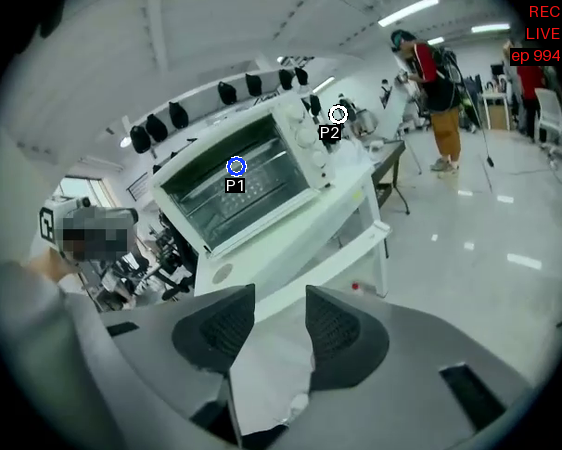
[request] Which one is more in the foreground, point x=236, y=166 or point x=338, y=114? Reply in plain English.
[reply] Of the two, point x=236, y=166 and point x=338, y=114, the one nearest the camera is point x=236, y=166.
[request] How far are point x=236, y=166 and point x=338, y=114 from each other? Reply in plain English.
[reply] The Euclidean distance from point x=236, y=166 to point x=338, y=114 measures 5907 mm.
